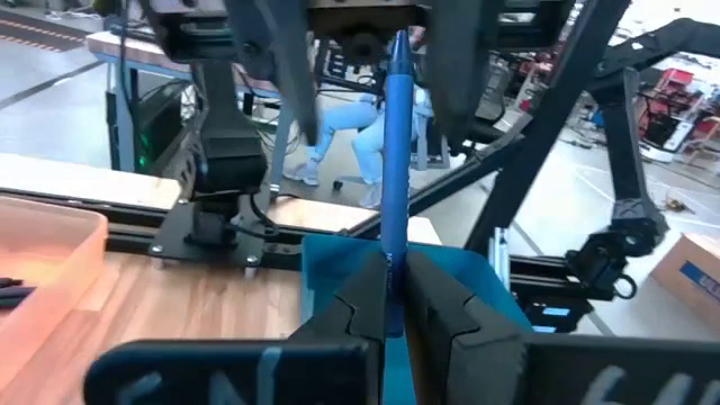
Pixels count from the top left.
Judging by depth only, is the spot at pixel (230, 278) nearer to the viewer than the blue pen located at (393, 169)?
No
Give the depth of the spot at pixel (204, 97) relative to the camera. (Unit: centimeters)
Approximately 38.5 cm
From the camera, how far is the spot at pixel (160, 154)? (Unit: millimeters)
Approximately 1823 mm
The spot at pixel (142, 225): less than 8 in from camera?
No
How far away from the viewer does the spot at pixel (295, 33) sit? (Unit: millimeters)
Approximately 123 mm
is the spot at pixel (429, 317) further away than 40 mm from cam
Yes
